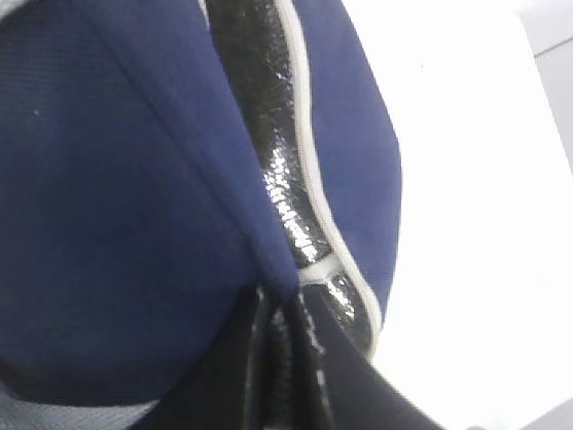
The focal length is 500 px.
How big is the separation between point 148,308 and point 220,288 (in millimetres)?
18

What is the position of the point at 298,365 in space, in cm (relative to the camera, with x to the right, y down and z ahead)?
(0.2, 2.7, 9.4)

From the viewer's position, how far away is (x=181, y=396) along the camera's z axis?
0.251 feet

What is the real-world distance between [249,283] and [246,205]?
1.8 centimetres

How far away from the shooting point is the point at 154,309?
11.6cm

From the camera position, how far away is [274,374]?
0.350ft

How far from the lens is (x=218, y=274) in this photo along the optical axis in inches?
4.44

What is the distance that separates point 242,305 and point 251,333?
0.042ft

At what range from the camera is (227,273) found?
0.113 m

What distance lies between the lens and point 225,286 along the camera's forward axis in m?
0.113

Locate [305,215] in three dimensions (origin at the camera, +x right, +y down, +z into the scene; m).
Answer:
(0.004, 0.000, 0.121)

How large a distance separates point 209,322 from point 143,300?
0.016 m

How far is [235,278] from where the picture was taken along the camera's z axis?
113 mm

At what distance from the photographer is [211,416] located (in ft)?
0.233

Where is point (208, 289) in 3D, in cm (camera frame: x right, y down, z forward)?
(-1.8, 1.7, 11.4)

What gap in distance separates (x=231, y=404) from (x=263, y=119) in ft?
0.219

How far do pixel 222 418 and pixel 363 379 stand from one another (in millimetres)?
23

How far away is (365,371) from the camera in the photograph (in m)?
0.083
